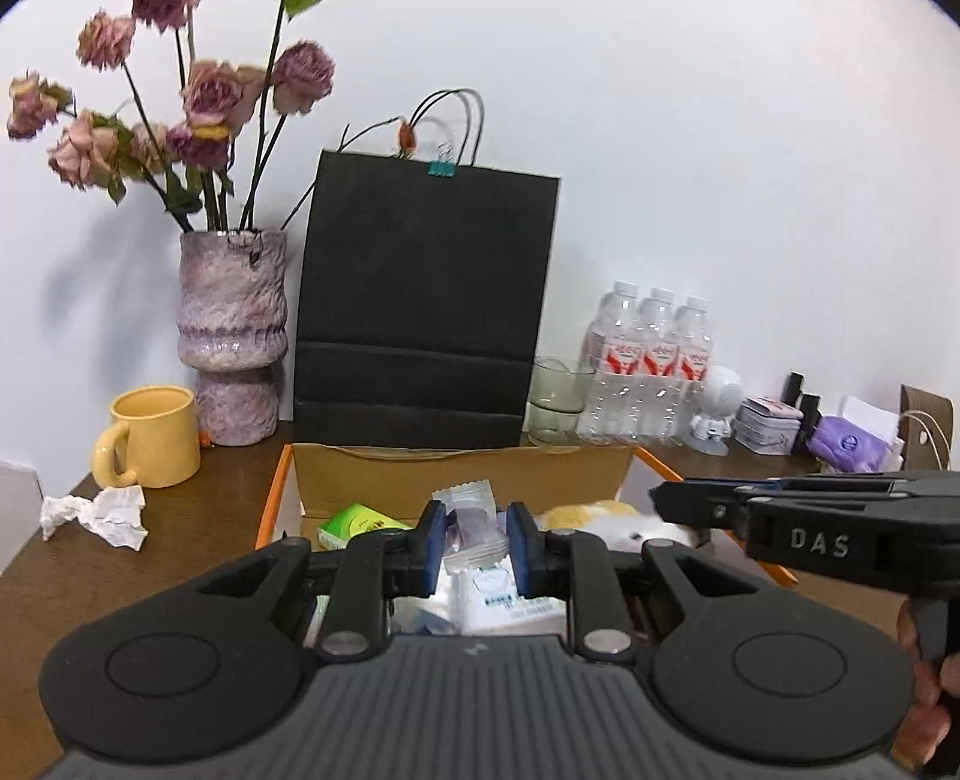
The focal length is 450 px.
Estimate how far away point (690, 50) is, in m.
0.478
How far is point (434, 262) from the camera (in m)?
0.441
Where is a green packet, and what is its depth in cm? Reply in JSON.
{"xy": [358, 518], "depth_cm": 34.4}
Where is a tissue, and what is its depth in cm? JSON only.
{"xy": [111, 515], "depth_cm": 27.8}
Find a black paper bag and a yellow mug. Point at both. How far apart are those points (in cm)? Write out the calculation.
Black paper bag: pixel (425, 275), depth ≈ 44.4 cm
Yellow mug: pixel (151, 440), depth ≈ 33.9 cm
Difference across the image ≈ 30.2 cm
Depth difference = 44.4 - 33.9 = 10.5 cm
Distance = sqrt(difference across the image^2 + depth difference^2) = sqrt(30.2^2 + 10.5^2) = 32.0 cm
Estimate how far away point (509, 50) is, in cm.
45.5
